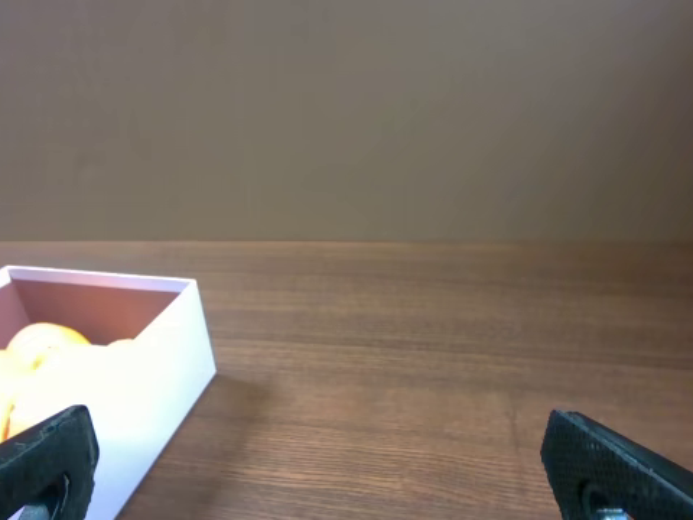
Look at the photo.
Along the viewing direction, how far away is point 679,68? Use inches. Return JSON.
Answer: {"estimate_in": 20.1}
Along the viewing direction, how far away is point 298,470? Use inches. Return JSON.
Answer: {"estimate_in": 12.3}
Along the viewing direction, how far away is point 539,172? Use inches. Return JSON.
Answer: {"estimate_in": 22.8}
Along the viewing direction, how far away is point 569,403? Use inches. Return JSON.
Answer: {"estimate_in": 14.1}
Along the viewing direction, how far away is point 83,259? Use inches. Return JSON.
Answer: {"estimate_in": 24.9}
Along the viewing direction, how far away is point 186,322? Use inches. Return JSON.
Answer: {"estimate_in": 13.8}
